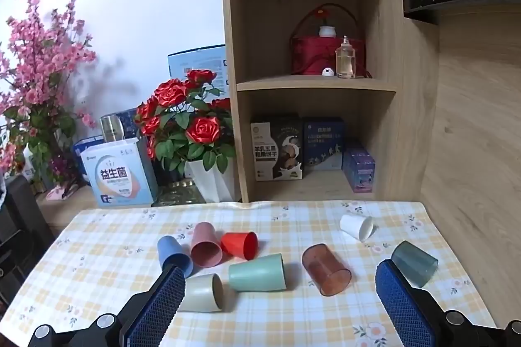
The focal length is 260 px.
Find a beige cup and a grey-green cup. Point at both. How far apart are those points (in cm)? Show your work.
Beige cup: pixel (204, 293), depth ~ 41.7 cm
Grey-green cup: pixel (262, 274), depth ~ 46.3 cm
Gap in the image plane ~ 10.2 cm
Depth gap = 46.3 - 41.7 = 4.6 cm
Straight-line distance = sqrt(gap in the image plane**2 + depth gap**2) = sqrt(10.2**2 + 4.6**2) = 11.2 cm
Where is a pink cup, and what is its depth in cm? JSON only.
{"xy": [206, 253], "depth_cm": 57.6}
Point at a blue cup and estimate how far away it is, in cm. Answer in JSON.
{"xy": [169, 252], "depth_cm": 49.8}
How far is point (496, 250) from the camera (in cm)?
37.8
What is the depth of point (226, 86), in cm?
84.6
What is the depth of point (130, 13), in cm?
72.7
